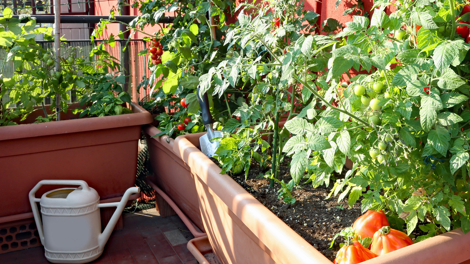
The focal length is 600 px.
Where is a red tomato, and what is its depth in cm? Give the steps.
Location: (388, 240)
Edge pixels: (371, 243), (408, 237)
Span in the image = √((408 − 371)² + (243 − 237)²) = 37 px
Actual span ≈ 9.5 cm
Distance = focal length × actual span ÷ span in the image = 600 × 9.5 ÷ 37 = 154.1 cm
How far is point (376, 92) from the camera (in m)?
1.432
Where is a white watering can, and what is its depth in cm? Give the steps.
Location: (74, 220)
Edge pixels: (36, 223), (118, 217)
Span in the image = √((118 − 36)² + (223 − 217)²) = 82 px
Actual span ≈ 29.2 cm
Distance = focal length × actual span ÷ span in the image = 600 × 29.2 ÷ 82 = 213.7 cm
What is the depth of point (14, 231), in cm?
226.0
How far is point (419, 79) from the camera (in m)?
1.357
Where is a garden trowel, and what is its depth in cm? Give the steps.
Location: (208, 125)
Edge pixels: (198, 86), (211, 156)
Span in the image = √((211 − 198)² + (156 − 86)²) = 71 px
Actual span ≈ 26.0 cm
Distance = focal length × actual span ÷ span in the image = 600 × 26.0 ÷ 71 = 219.7 cm
